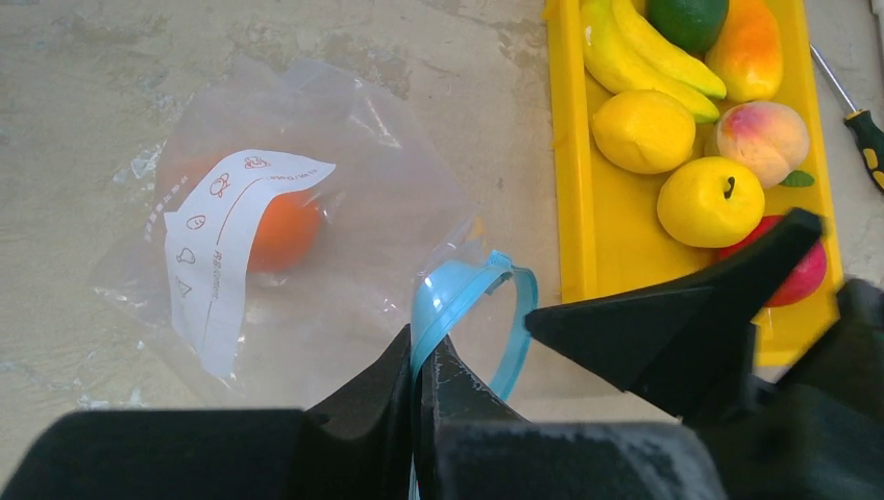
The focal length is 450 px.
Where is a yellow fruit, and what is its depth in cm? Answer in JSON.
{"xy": [642, 122], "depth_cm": 35.7}
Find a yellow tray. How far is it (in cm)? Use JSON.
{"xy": [621, 255], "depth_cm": 39.6}
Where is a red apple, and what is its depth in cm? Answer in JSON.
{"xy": [805, 281], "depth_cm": 35.3}
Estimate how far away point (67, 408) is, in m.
0.28
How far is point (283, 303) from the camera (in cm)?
32.0
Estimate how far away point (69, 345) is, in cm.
29.0
